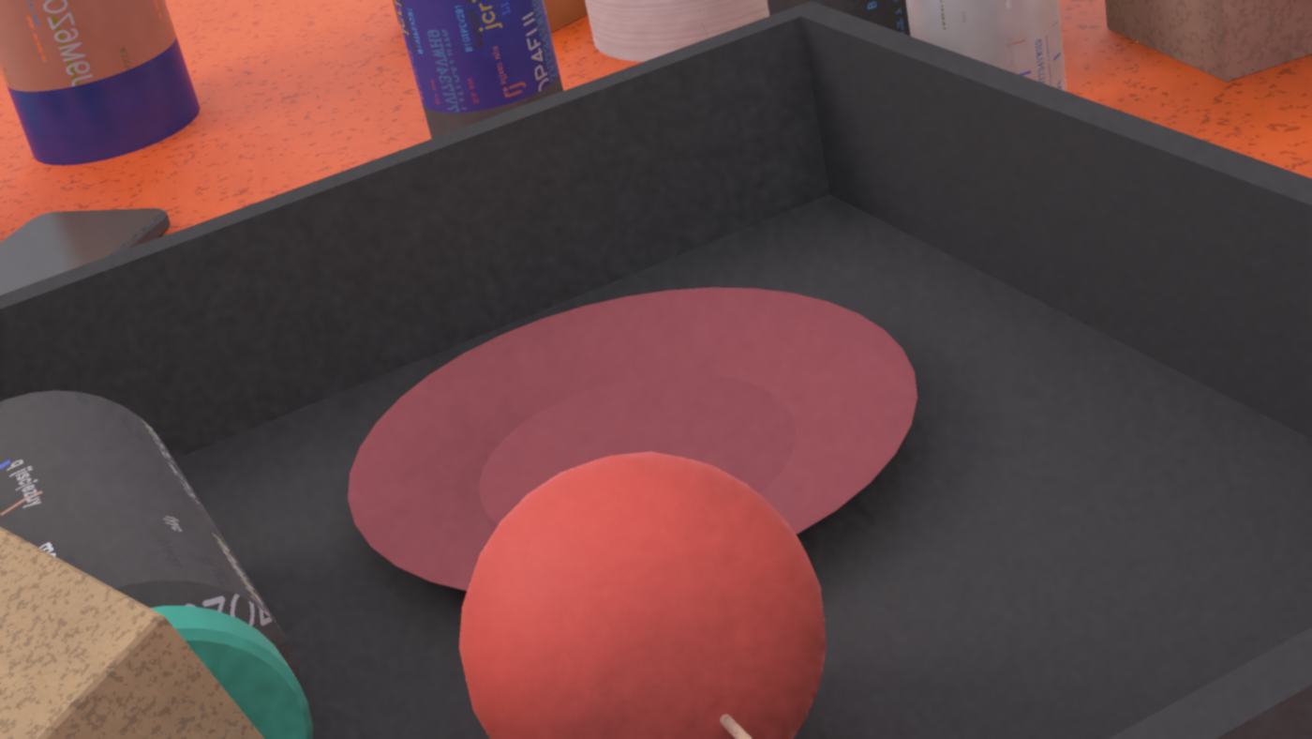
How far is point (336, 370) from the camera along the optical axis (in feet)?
2.135

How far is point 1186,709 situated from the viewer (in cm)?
32.5

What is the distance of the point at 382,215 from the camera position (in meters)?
0.638

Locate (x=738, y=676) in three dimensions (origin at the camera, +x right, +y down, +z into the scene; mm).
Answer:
(17, 64, 393)

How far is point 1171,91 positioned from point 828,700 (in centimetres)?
38.7

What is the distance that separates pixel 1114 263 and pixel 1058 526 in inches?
4.07

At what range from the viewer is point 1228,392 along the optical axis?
0.542m

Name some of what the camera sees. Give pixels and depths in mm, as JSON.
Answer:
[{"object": "plate", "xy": [630, 390], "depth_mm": 606}]

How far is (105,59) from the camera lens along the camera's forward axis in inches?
35.95

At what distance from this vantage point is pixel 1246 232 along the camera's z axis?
507 mm

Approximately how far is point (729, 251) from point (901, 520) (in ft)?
0.649

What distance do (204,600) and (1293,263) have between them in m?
0.291

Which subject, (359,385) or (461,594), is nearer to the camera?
(461,594)

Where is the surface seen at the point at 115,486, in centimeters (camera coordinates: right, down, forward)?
(-13.6, 2.9, 47.3)

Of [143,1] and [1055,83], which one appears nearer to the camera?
[1055,83]

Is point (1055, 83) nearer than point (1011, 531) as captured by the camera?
No

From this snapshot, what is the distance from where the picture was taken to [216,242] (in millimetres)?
614

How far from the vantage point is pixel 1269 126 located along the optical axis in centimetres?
70.5
